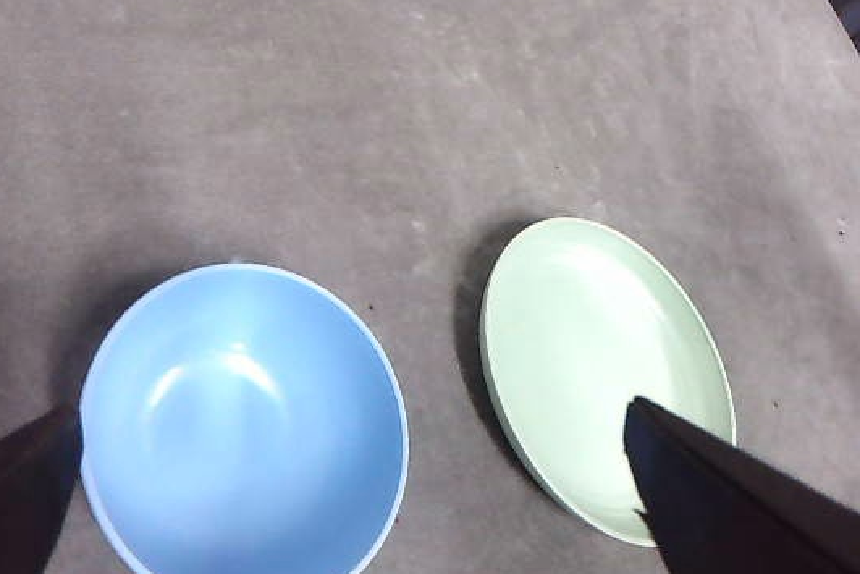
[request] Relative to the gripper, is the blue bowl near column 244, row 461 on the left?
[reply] Yes
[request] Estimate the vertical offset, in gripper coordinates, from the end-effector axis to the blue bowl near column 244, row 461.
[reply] Down: 13.7 centimetres
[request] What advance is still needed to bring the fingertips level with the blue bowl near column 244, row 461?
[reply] 17.1 centimetres
